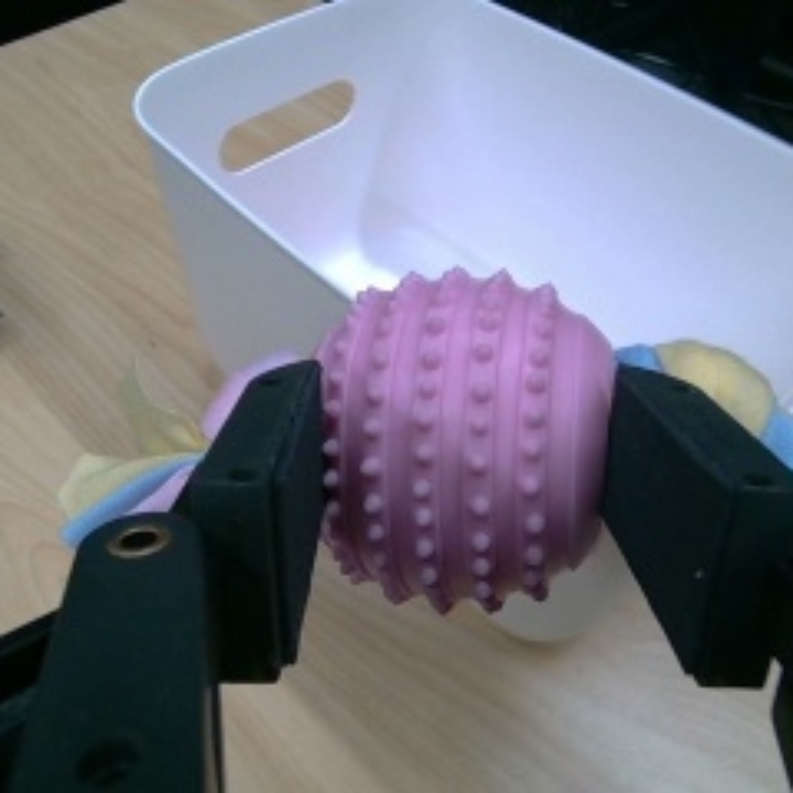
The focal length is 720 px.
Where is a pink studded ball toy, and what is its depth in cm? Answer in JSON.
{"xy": [464, 447], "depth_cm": 10.0}
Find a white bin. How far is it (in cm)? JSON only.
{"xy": [636, 183], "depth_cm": 33.3}
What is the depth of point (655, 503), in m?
0.09
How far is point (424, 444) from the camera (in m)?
0.10
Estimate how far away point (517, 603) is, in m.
0.27
